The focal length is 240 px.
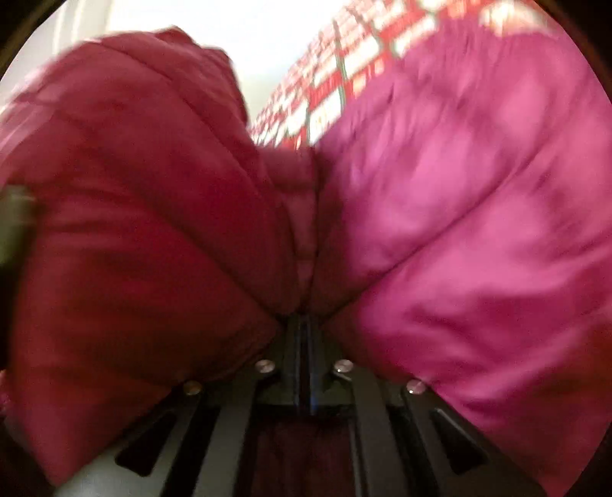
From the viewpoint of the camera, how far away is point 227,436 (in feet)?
0.15

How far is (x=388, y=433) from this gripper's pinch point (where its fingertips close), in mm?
86

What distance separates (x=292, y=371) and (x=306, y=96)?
0.49 metres

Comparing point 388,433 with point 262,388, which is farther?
point 262,388

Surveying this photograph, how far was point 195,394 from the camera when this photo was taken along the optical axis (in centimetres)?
6.2

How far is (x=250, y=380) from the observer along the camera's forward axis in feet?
0.23

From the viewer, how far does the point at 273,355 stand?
86 millimetres

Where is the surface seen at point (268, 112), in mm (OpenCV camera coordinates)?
(-126, -600, 812)

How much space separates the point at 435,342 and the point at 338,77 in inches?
15.07

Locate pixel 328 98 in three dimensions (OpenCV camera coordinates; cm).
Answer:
(4.4, -24.3, 28.8)

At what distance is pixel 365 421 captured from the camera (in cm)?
5.2

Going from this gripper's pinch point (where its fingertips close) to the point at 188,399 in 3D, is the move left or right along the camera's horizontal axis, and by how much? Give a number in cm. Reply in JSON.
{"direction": "left", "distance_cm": 3.6}

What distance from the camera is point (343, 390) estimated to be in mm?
70

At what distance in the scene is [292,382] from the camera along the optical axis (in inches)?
2.89

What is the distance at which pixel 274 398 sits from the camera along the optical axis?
0.07 m

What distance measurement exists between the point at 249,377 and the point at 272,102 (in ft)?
3.51

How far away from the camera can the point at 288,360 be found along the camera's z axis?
3.28 inches

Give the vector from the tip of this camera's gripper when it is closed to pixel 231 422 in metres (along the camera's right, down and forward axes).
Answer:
(-0.020, 0.008, -0.078)

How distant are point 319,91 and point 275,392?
1.434ft

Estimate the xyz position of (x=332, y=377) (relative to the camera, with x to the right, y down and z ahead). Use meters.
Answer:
(0.012, 0.041, 0.076)

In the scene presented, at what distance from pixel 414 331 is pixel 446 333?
0.046ft

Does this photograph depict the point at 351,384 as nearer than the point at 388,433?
No

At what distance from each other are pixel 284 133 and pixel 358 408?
1.640 ft
